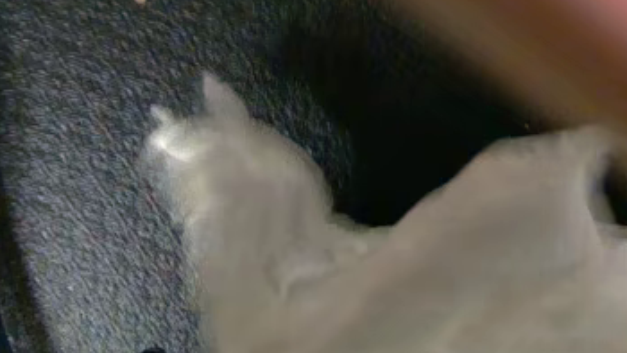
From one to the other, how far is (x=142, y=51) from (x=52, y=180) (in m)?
0.03

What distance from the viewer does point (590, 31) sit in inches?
3.18

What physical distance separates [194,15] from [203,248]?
0.04m

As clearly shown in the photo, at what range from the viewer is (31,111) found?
10.1 cm

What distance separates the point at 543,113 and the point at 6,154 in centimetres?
8.9

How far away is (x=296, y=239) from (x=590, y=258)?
4.2cm

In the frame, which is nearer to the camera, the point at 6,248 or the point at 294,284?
the point at 294,284

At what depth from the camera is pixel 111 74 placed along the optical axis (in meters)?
0.10

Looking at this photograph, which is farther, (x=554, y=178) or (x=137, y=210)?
(x=137, y=210)

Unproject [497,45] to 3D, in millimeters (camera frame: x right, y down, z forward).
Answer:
(28, -20, 85)

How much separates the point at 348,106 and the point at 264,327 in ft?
0.12

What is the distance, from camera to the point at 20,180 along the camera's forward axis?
10.5 cm

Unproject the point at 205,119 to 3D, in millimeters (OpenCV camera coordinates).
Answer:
(-17, -9, 96)

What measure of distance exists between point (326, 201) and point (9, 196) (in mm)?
56

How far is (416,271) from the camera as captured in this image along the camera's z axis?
0.267 feet

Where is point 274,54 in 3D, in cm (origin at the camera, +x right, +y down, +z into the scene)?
(-0.6, -1.9, 9.2)

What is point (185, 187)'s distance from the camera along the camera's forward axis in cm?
9.6

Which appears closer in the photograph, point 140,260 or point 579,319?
point 579,319

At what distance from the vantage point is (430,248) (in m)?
0.08

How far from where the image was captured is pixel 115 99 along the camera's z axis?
9.9cm

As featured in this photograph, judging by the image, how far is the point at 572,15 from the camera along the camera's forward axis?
8.1cm
